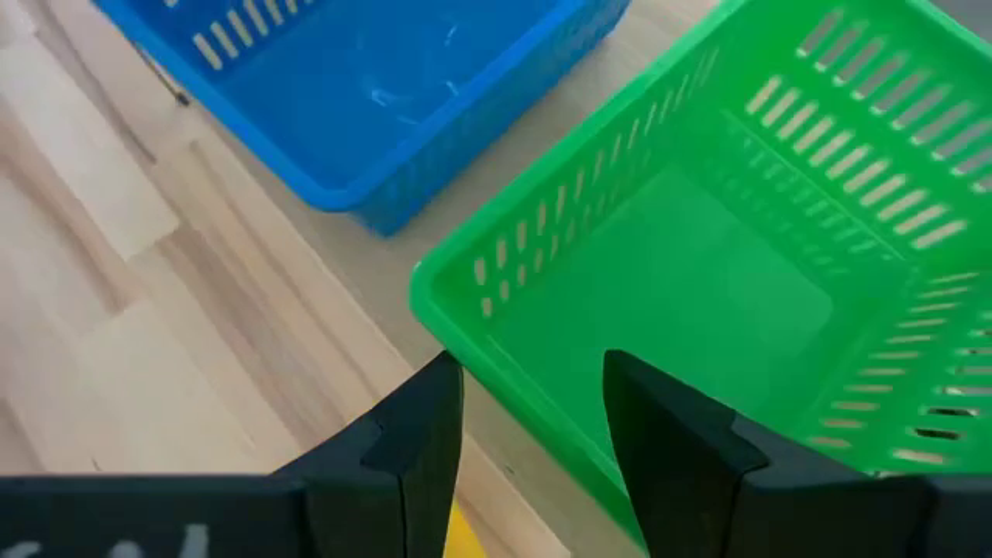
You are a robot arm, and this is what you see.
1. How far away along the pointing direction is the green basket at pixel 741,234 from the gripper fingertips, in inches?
Looks like 6.1 inches.
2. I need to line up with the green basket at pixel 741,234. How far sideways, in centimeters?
Estimate: 11.6 centimeters right.
